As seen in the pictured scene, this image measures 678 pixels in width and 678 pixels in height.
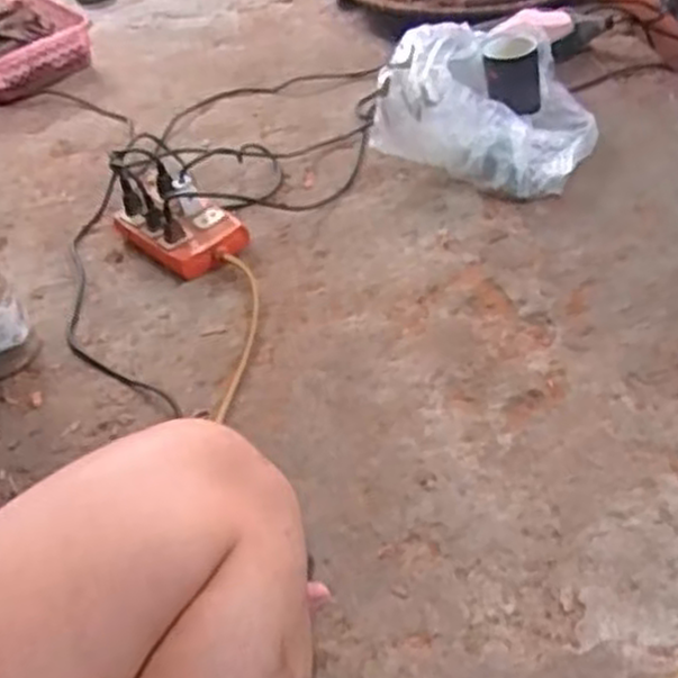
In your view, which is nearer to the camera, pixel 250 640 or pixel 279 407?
pixel 250 640

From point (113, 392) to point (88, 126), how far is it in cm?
61.5

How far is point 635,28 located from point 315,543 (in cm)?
105.2

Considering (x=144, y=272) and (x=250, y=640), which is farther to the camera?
(x=144, y=272)

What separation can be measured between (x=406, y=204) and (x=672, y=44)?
0.633m

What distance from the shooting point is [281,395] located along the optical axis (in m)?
0.902

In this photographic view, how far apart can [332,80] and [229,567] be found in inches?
41.29

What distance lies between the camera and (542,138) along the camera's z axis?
3.570 feet

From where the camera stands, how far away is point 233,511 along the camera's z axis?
0.525 m

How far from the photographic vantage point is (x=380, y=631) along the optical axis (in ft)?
2.311

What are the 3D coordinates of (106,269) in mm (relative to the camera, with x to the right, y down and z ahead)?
(-294, -88, 1106)

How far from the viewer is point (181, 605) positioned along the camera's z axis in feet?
1.621

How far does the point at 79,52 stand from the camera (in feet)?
4.840

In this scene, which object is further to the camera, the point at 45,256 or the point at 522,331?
the point at 45,256

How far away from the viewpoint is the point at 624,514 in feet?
2.399

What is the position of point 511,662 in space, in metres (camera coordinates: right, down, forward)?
(0.140, 0.264, 0.653)

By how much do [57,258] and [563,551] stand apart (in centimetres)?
75.6

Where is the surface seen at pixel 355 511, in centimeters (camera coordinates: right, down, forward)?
(1.8, 16.6, 79.2)

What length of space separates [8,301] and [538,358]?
0.574 m

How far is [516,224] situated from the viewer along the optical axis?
1.042 meters

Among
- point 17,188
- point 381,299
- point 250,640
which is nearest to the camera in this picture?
point 250,640

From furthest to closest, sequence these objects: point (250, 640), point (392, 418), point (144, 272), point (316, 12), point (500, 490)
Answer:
point (316, 12), point (144, 272), point (392, 418), point (500, 490), point (250, 640)

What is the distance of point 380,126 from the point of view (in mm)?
1140
